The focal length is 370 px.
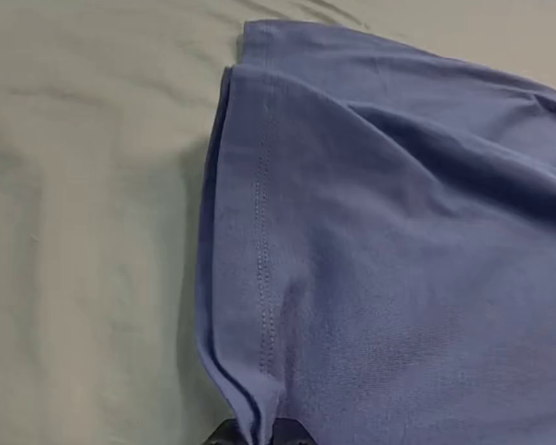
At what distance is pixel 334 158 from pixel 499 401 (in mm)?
153

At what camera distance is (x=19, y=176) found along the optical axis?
0.545ft

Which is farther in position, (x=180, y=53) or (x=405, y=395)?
(x=180, y=53)

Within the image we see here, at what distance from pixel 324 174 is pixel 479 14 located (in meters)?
0.412

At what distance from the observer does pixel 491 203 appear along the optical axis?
211mm

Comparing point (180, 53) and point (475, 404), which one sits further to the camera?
point (180, 53)

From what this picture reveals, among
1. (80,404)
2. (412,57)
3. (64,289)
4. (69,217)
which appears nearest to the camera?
(80,404)

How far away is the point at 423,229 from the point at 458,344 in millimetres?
65

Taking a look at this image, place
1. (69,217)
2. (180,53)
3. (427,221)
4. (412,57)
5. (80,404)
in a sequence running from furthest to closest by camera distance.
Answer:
1. (412,57)
2. (180,53)
3. (427,221)
4. (69,217)
5. (80,404)

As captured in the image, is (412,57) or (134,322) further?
(412,57)

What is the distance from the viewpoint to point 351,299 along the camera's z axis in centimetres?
16.2

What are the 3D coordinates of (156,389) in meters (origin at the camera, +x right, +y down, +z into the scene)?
(-0.044, 0.059, 0.116)

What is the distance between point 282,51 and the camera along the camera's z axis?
25.5cm

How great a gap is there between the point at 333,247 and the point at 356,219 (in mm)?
23

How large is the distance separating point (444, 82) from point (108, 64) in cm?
26.3

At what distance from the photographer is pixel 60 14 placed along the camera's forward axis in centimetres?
31.1

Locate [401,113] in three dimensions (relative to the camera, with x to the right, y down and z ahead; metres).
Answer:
(0.078, -0.070, 0.220)

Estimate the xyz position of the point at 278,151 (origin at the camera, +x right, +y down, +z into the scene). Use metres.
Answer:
(0.001, -0.038, 0.189)

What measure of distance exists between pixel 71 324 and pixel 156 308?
3.6cm

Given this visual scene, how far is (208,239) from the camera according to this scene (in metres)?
0.157

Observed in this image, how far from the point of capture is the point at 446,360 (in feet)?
0.499

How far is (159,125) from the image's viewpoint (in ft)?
0.635

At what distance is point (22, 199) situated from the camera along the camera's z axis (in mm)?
157
